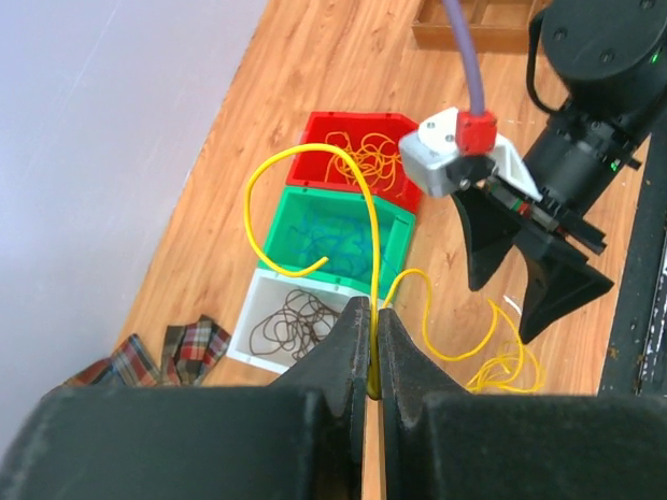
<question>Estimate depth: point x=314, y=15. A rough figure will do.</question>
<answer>Approximately 86 cm.</answer>
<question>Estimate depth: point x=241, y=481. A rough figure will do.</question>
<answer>Approximately 3 cm.</answer>
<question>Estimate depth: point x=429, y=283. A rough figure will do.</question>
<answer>Approximately 60 cm.</answer>
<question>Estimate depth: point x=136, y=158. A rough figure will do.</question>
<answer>Approximately 76 cm.</answer>
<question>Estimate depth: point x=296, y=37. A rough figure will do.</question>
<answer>Approximately 86 cm.</answer>
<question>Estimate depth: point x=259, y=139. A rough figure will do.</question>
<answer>Approximately 81 cm.</answer>
